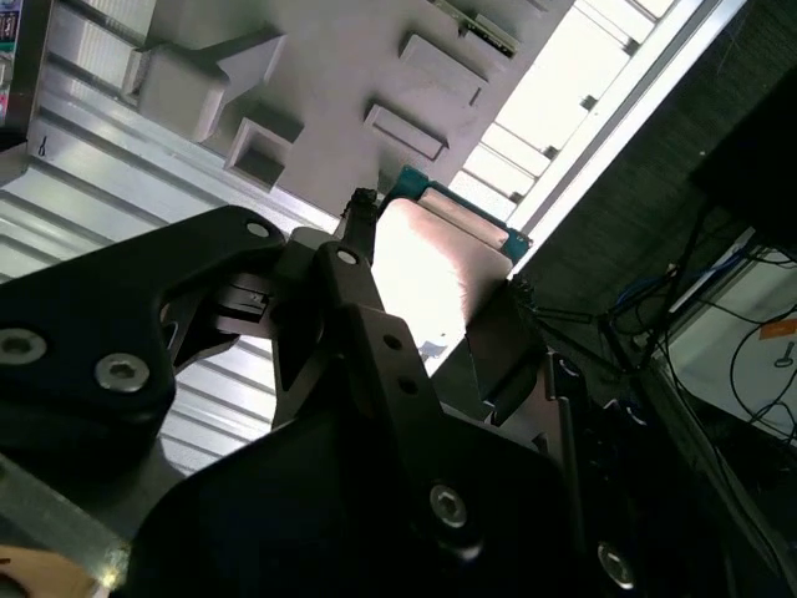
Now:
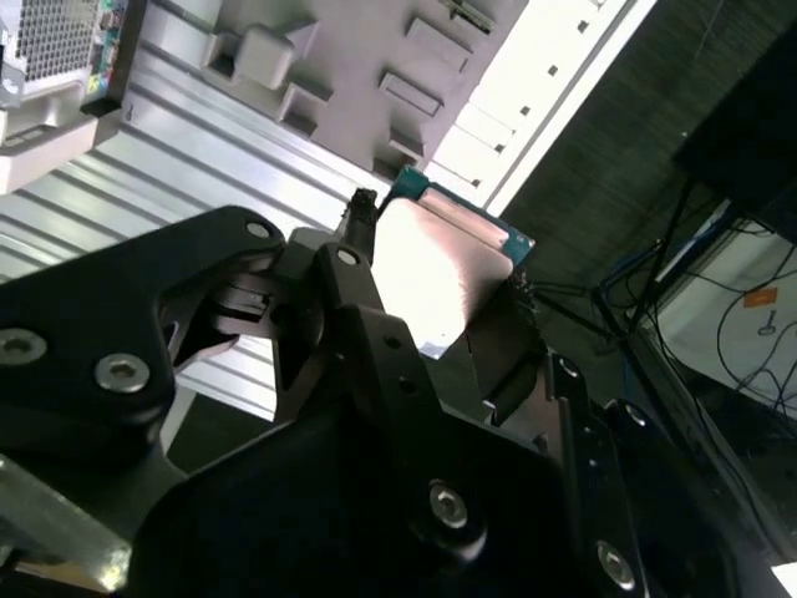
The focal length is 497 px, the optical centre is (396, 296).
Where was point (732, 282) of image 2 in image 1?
[749, 312]
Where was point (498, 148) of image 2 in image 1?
[515, 198]
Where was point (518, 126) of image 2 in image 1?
[542, 172]
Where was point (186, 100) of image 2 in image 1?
[114, 132]
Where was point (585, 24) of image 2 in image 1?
[636, 44]
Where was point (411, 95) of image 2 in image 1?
[406, 133]
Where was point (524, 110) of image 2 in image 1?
[550, 152]
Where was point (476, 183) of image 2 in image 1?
hidden
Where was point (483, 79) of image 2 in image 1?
[500, 113]
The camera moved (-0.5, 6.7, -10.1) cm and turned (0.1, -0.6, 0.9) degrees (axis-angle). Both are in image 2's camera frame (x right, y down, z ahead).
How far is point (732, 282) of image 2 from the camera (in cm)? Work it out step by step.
In image 1: (749, 312)
Lens distortion: small
Without the rotation = (749, 312) rotated by (-0.1, 0.6, -0.9) degrees = (757, 307)
Shift in x = 757 - 732 = 25 px
Pixels from centre = 757 - 396 = 361 px
Depth = (focal length × move right - pixels from centre × move ahead) / shift = (497 × (-0.5) - 361 × (-10.1)) / 25 = (-248.5 - (-3646.1)) / 25 = 3397.6 / 25 = 135.9 cm
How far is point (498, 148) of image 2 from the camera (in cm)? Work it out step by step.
In image 1: (515, 198)
Lens distortion: small
Without the rotation = (515, 198) rotated by (-0.1, 0.6, -0.9) degrees = (519, 197)
Shift in y = 197 - 148 = 49 px
Pixels from centre = 197 - 296 = -99 px
Depth = (focal length × move down - pixels from centre × move ahead) / shift = (497 × 6.7 - (-99) × (-10.1)) / 49 = (3329.9 - 999.9) / 49 = 2330 / 49 = 47.6 cm
